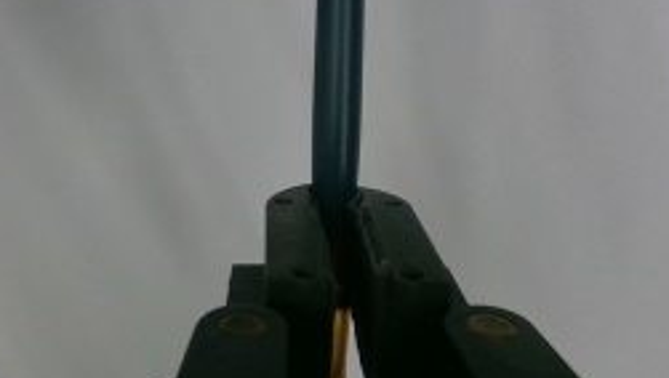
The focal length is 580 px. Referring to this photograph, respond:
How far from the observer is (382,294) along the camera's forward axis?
7.5cm

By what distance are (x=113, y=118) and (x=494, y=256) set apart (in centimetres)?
12.5

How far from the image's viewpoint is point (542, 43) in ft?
0.561

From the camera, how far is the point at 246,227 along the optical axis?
180mm

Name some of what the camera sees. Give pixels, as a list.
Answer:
- rod (339,41)

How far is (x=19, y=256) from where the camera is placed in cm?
17.7

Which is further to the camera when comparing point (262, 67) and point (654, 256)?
point (654, 256)

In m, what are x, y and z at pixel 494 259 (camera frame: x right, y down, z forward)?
(0.050, 0.023, 0.189)

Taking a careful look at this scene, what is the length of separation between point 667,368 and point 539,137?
0.319ft

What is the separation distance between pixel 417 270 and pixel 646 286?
0.151 m

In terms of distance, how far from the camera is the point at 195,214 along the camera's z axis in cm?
17.7

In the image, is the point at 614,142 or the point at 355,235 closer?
the point at 355,235

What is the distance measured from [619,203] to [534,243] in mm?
28

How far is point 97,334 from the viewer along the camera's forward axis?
18.6 cm

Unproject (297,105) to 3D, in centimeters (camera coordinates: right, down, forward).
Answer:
(-1.1, -2.5, 17.0)

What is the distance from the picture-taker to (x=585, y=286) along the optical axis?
195 millimetres

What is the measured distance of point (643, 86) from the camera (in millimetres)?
177
